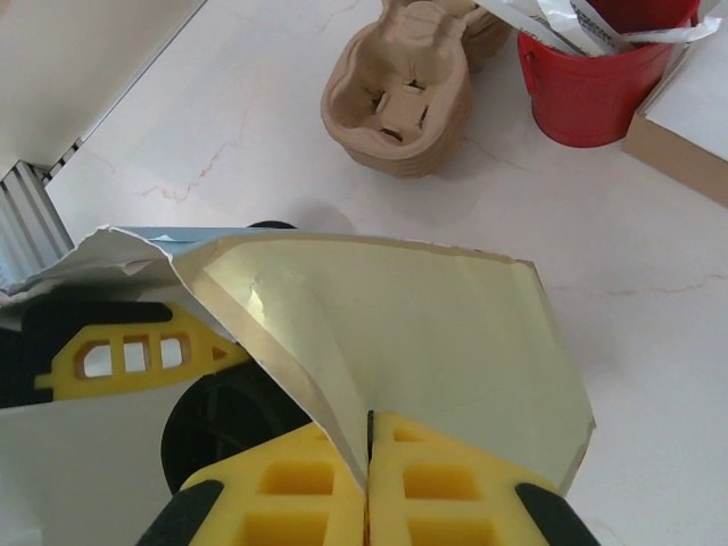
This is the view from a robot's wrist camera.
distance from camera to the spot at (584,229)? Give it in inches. 13.9 inches
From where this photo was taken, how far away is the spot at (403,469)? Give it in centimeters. 6.8 centimeters
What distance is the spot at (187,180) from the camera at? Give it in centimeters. 51.9 centimeters
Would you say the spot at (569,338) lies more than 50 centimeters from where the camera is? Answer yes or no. No
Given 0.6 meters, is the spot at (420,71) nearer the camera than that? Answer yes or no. Yes
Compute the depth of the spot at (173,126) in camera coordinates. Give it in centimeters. 54.8 centimeters
